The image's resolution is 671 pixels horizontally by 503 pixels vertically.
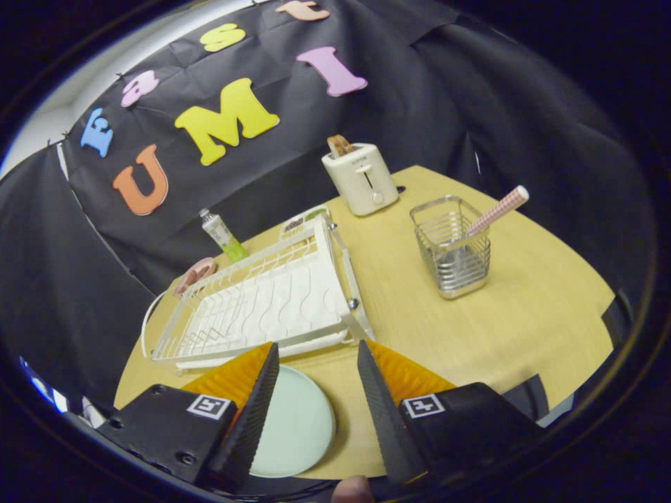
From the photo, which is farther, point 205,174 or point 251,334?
point 205,174

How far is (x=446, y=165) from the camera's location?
0.778 metres

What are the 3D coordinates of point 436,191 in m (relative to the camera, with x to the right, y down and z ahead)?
(0.247, -0.167, 0.491)

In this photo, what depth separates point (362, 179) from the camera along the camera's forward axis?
464 millimetres

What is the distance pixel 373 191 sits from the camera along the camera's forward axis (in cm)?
47.9

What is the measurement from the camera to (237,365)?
4.03 inches

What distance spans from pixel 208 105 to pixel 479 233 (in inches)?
36.59

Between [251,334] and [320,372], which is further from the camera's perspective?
[251,334]

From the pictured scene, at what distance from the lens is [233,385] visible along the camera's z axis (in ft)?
0.266

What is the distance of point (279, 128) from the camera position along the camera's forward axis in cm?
66.1

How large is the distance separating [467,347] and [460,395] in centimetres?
14.7

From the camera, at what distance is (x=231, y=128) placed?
62.7 centimetres

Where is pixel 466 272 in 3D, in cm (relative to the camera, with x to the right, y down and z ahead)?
(15.1, 2.7, 22.7)

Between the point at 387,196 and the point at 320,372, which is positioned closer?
the point at 320,372

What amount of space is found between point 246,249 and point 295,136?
480 mm

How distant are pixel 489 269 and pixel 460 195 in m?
0.248

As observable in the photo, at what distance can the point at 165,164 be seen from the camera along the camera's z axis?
0.632 meters
